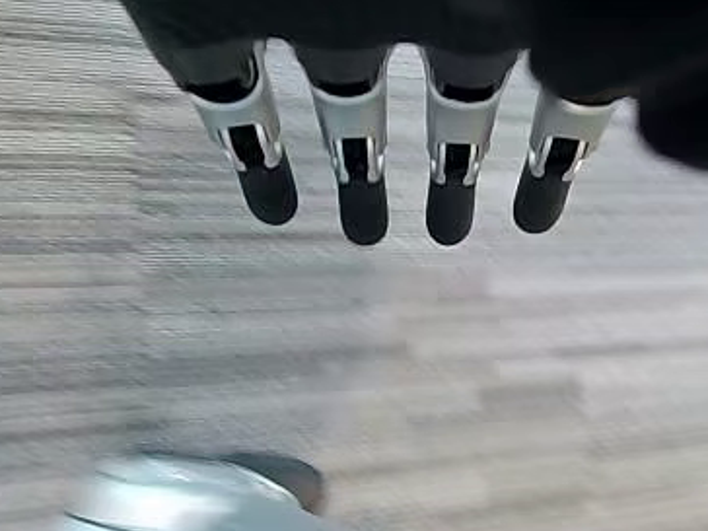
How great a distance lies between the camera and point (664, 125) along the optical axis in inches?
3.71

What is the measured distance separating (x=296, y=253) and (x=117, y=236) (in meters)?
0.144

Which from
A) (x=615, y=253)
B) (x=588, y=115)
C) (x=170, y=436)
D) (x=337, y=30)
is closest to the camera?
(x=337, y=30)

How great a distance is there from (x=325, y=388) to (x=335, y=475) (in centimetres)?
7.8

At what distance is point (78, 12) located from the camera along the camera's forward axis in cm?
59.9

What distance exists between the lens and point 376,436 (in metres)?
0.536

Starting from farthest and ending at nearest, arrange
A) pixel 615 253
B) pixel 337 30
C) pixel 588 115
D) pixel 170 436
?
pixel 615 253 > pixel 170 436 > pixel 588 115 > pixel 337 30

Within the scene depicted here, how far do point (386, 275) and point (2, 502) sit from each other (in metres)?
0.353

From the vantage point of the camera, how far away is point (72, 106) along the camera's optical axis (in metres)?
0.579

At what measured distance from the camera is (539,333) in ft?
1.916

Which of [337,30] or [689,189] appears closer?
[337,30]

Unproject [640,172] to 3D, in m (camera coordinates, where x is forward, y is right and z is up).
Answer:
(0.646, 0.310, 0.103)

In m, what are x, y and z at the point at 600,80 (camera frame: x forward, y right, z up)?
(0.092, 0.037, 0.028)

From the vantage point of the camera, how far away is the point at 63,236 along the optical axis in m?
0.553

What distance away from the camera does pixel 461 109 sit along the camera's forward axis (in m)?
0.169

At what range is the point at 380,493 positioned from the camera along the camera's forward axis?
1.710ft

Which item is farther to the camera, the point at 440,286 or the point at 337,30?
the point at 440,286

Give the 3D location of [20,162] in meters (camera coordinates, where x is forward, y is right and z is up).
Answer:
(0.563, -0.264, 0.078)

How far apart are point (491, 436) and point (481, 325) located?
0.354 feet

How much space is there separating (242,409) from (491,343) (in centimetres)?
23.7

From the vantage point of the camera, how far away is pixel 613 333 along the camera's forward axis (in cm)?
59.6

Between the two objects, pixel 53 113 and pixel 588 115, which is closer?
pixel 588 115

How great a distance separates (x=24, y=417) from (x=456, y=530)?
36.5 centimetres
